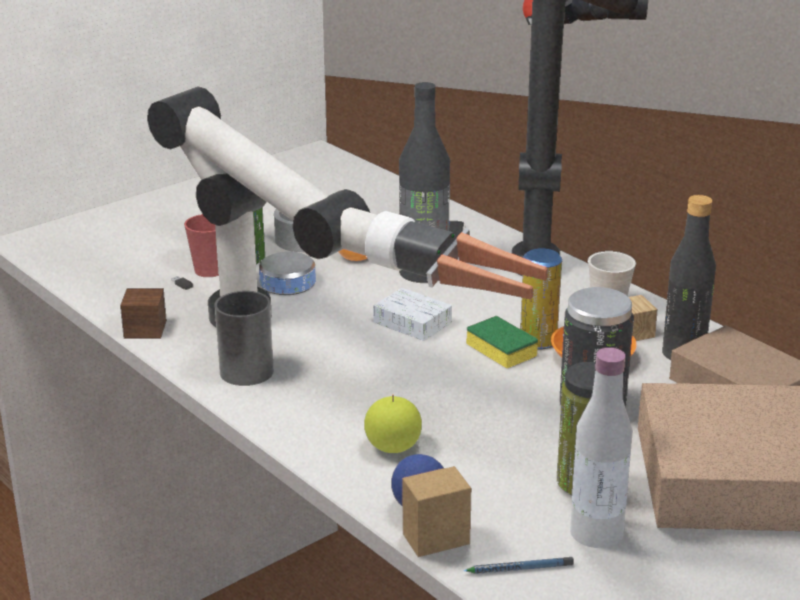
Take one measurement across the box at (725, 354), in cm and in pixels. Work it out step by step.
Physical size ~ 15.5 cm
Endpoints: (672, 353), (791, 356)
Size in pixels = sqrt((791 - 672)**2 + (356 - 353)**2) = 119 px
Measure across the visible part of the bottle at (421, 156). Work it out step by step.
Physical size ~ 7.0 cm
Endpoints: (400, 156), (448, 156)
Size in pixels = 448 - 400 = 48 px
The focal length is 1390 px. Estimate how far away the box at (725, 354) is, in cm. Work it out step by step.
Distance from the camera = focal length * physical size / size in pixels = 1390 * 15.5 / 119 = 181.1 cm
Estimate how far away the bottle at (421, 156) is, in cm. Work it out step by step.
Distance from the camera = focal length * physical size / size in pixels = 1390 * 7.0 / 48 = 202.7 cm
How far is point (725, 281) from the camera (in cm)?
413.0
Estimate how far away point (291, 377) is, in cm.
187.3
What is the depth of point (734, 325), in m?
3.894
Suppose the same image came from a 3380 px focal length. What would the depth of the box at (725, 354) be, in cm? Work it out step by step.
Distance from the camera = focal length * physical size / size in pixels = 3380 * 15.5 / 119 = 440.3 cm
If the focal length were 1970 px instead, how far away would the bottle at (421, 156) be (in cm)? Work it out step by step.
Distance from the camera = focal length * physical size / size in pixels = 1970 * 7.0 / 48 = 287.3 cm
